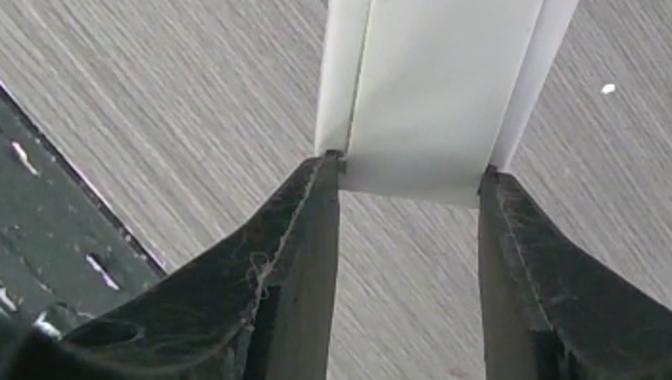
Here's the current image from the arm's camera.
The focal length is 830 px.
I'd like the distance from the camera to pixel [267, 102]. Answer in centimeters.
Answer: around 32.6 cm
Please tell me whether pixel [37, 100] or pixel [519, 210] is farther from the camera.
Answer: pixel [37, 100]
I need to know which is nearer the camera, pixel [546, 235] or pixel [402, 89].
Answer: pixel [546, 235]
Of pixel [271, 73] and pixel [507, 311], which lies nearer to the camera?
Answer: pixel [507, 311]
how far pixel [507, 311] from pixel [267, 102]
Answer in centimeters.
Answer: around 23.9 cm
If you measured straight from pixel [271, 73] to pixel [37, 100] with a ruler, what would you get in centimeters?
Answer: around 9.1 cm
